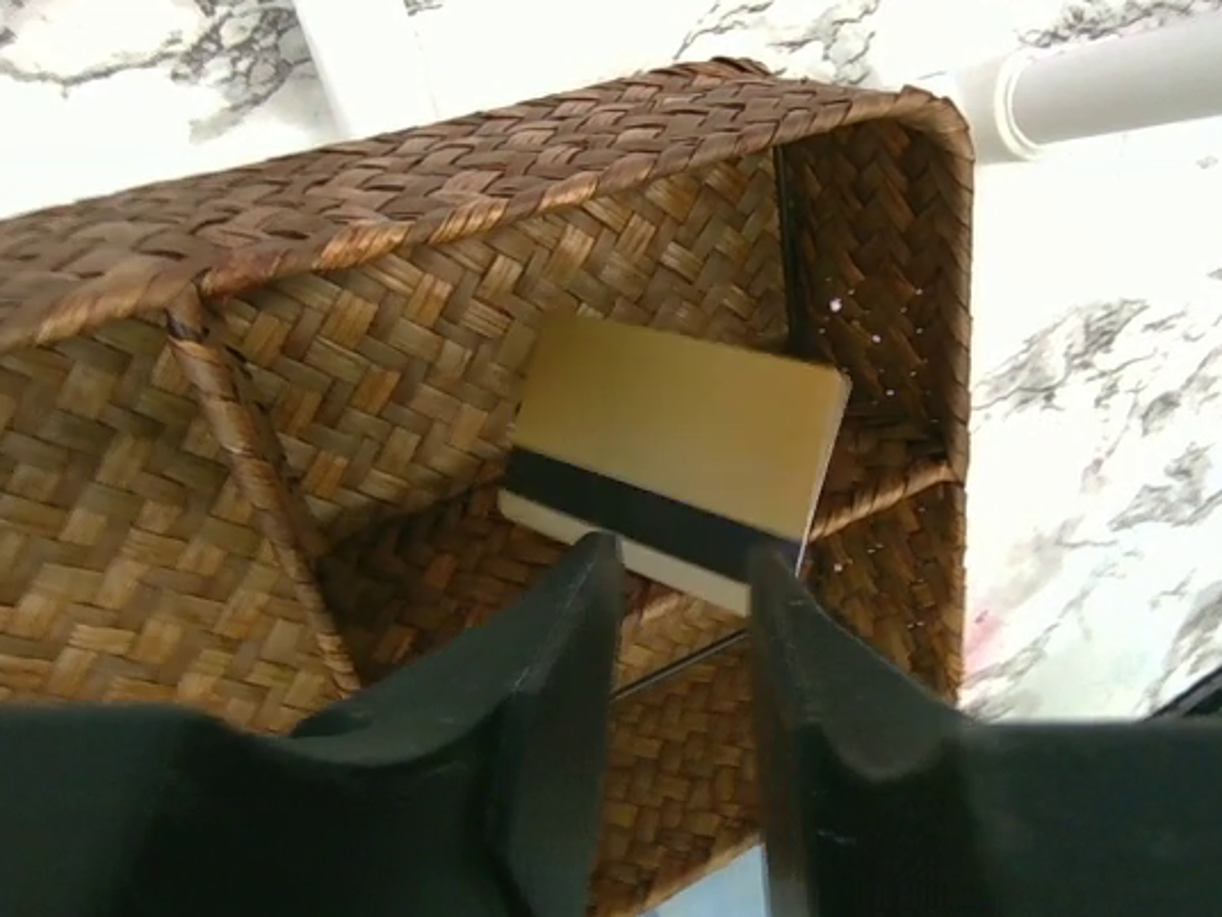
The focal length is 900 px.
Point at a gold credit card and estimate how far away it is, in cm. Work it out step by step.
Position in the image: (673, 443)
Endpoints: (633, 570), (700, 340)
Size in the image = √((700 − 633)² + (570 − 340)²) = 240 px
Real size ≈ 5.4 cm
Depth = focal length × real size / size in the image = 900 × 5.4 / 240 = 20.2 cm
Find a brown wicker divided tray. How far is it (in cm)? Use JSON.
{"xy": [142, 571], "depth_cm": 21.2}
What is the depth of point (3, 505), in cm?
19.2
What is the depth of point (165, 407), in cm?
20.0
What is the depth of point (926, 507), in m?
0.248
